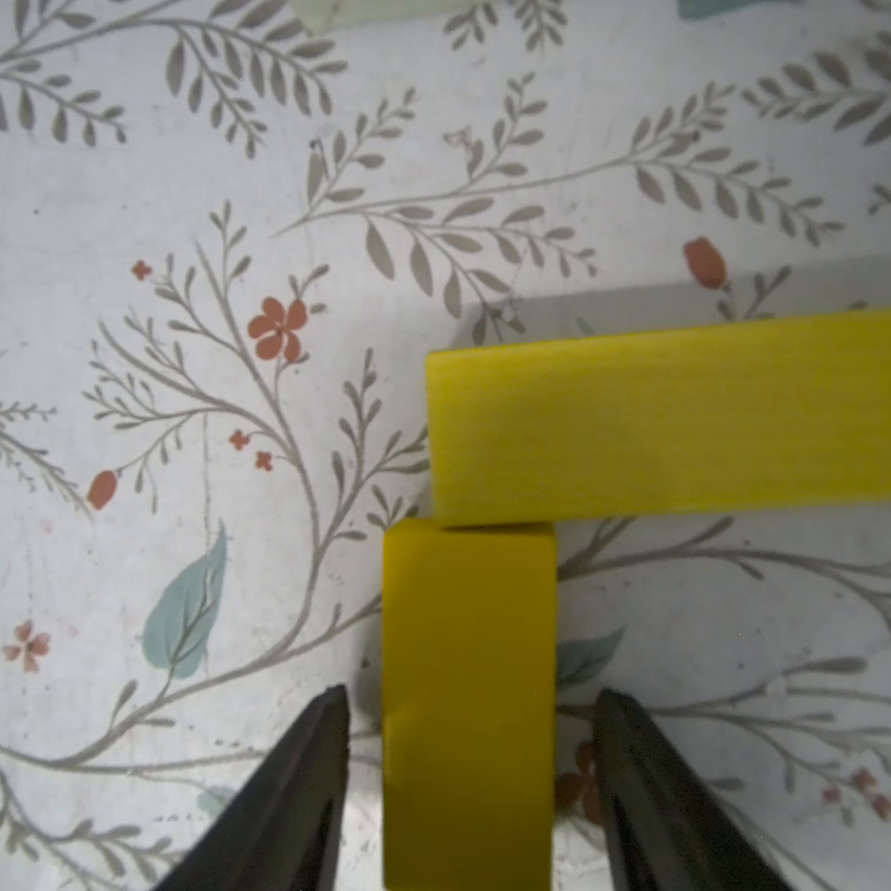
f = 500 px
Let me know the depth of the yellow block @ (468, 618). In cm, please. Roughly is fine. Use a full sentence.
In this image, the depth of the yellow block is roughly 9 cm.
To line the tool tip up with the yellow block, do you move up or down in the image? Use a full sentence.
To point right at the yellow block, the image-frame shift for the gripper is up.
